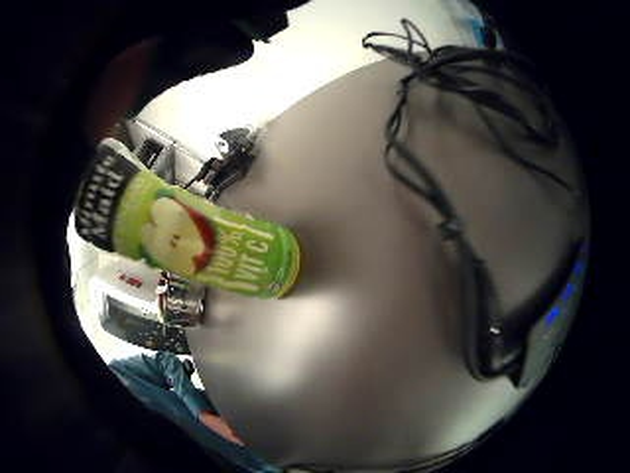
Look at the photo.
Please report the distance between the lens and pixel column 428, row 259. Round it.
6 cm or so.
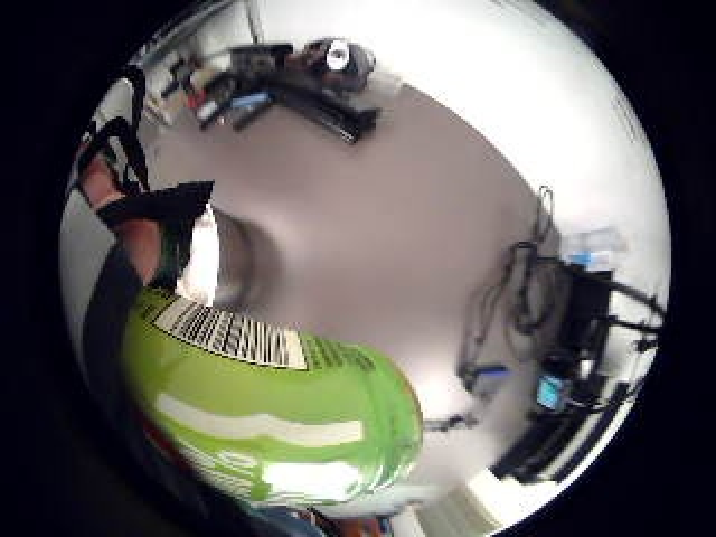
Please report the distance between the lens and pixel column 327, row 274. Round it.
21 cm or so.
